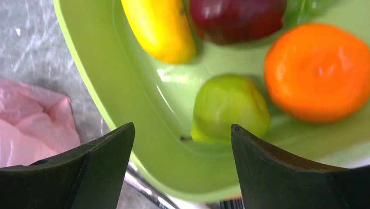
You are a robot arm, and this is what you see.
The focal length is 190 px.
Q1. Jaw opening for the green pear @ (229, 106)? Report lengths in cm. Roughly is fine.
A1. Probably around 7 cm.

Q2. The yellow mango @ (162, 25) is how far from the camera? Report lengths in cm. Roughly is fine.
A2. Somewhere near 18 cm.

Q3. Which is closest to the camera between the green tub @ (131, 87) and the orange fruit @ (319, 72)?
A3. The nearer one is the orange fruit.

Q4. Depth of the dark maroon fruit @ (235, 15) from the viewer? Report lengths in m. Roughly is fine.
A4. I'd estimate 0.15 m.

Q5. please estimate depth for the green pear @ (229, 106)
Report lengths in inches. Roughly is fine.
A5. I'd estimate 6 in.

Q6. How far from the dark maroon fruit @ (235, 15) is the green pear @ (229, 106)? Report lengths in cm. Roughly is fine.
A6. It's about 7 cm.

